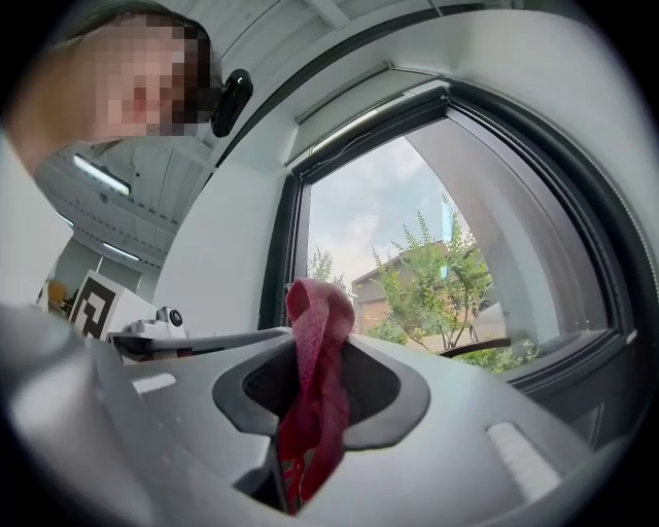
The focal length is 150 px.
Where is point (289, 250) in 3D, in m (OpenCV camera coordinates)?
(-0.117, -0.030, 0.457)

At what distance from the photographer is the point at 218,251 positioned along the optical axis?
12.54 inches

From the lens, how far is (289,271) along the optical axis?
432mm

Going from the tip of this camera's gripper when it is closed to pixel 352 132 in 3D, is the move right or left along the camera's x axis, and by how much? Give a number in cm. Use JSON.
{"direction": "right", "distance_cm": 9.3}

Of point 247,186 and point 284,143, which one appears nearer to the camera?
point 247,186

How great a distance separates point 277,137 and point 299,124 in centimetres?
43.2

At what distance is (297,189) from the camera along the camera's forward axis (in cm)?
58.3

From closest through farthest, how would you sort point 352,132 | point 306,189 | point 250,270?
point 250,270
point 352,132
point 306,189

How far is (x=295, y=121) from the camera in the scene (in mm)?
865

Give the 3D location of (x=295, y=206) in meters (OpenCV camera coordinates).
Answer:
(-0.124, -0.197, 0.542)

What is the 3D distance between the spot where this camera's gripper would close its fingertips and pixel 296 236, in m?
0.426

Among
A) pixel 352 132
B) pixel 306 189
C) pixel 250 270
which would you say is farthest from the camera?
pixel 306 189

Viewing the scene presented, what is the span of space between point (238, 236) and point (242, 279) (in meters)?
0.115

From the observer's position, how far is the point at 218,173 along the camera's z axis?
0.351 m

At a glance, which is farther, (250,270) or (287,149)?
(287,149)

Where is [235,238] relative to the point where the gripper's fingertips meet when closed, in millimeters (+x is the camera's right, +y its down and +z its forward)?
(-234, -110, 256)

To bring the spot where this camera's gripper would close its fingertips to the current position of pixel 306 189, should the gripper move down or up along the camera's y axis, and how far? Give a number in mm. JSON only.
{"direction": "up", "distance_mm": 358}

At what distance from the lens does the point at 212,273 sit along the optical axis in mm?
295

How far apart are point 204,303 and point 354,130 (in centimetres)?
69.3

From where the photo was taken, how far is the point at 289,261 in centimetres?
44.4

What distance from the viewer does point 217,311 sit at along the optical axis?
28.1cm

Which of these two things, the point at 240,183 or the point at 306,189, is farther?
the point at 306,189

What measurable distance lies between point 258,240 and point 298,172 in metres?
0.384

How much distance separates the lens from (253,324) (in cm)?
33.9

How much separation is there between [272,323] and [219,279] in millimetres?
167

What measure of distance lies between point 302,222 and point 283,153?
405mm

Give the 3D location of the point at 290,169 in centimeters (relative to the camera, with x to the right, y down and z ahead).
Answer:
(-17.2, -41.0, 63.1)
